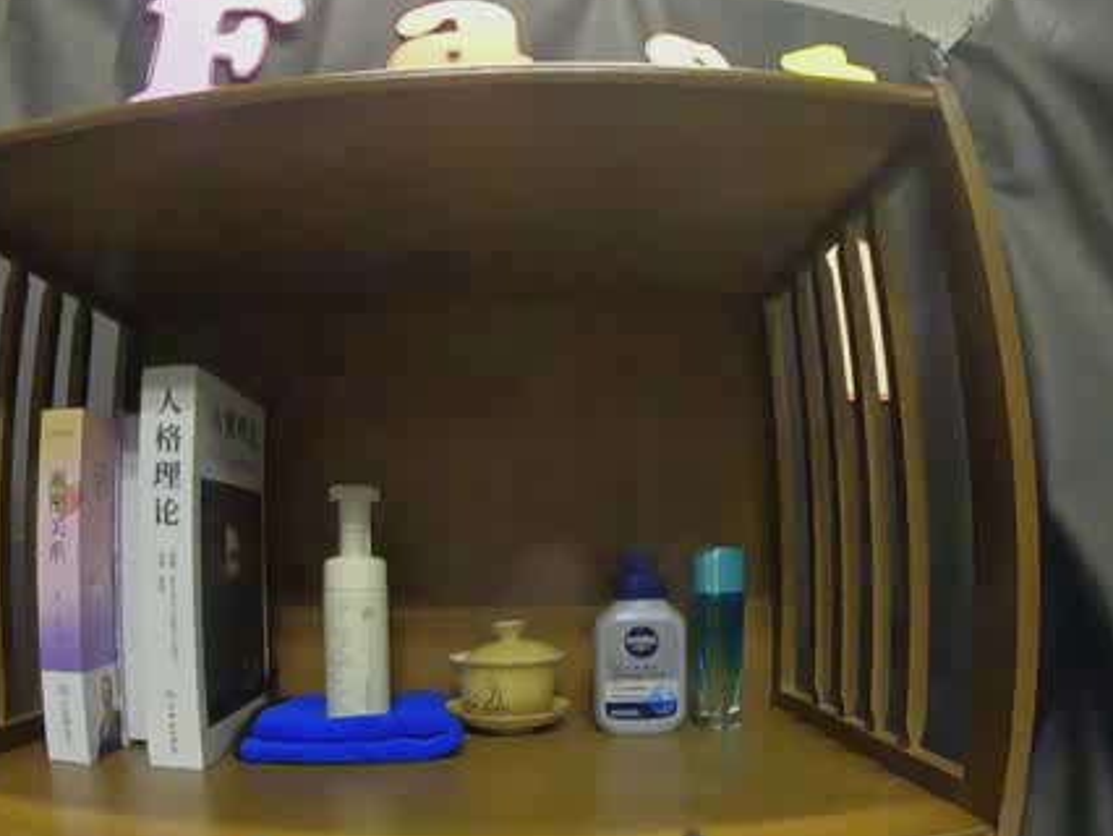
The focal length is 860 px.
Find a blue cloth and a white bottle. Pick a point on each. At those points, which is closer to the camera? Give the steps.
Blue cloth: pixel (301, 732), depth ≈ 48.2 cm
White bottle: pixel (348, 576), depth ≈ 55.4 cm
Comparison: 48.2 < 55.4
Answer: blue cloth
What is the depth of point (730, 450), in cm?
65.5
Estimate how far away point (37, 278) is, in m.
0.520
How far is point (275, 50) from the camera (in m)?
1.503
